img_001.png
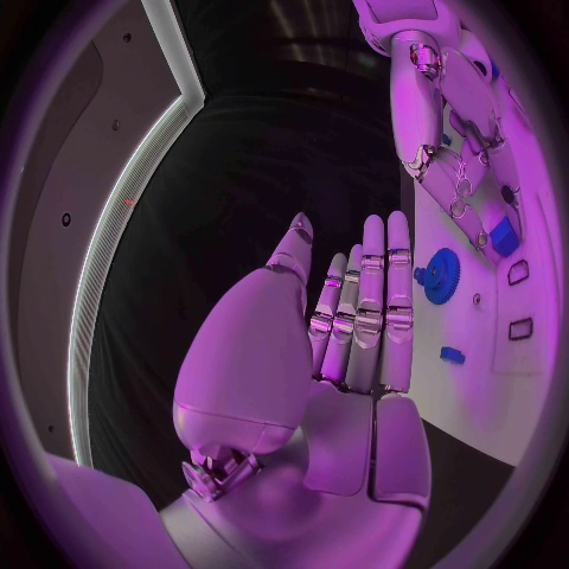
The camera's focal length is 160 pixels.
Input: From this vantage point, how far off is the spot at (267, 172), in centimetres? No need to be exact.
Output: 75
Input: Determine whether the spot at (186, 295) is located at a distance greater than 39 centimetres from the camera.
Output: yep
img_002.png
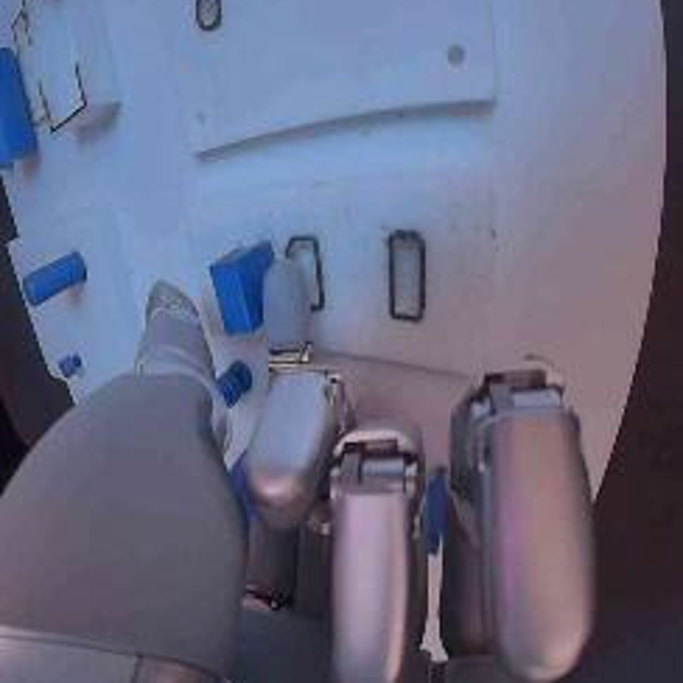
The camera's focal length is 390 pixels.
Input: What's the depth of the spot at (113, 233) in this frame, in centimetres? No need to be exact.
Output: 18
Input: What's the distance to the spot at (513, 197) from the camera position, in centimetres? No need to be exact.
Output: 11
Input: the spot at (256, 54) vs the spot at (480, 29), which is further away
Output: spot at (256, 54)
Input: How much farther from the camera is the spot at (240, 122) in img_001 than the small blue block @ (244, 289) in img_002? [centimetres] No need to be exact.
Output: 77
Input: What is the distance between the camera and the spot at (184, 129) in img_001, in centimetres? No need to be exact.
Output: 103
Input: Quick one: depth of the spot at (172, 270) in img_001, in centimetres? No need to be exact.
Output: 69
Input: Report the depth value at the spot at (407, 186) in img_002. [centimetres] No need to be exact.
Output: 11
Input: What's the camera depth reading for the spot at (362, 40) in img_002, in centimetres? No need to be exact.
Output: 10
